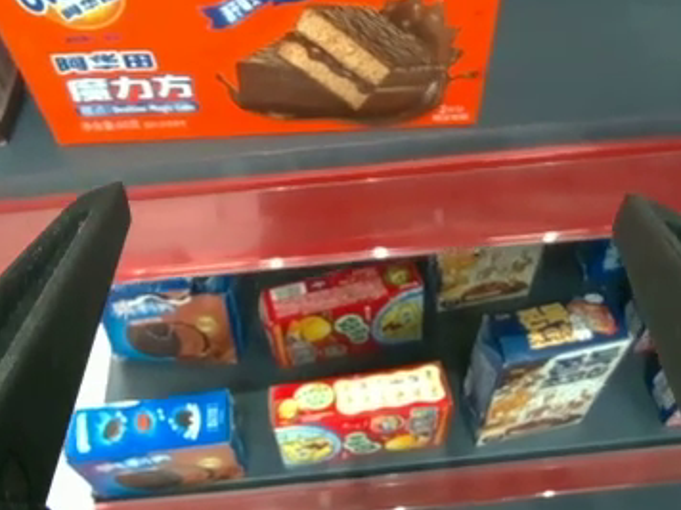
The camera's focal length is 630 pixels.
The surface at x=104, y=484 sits 503 millimeters from the camera.
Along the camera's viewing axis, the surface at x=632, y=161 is 235 millimeters out.
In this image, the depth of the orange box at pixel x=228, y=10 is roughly 198 millimeters.
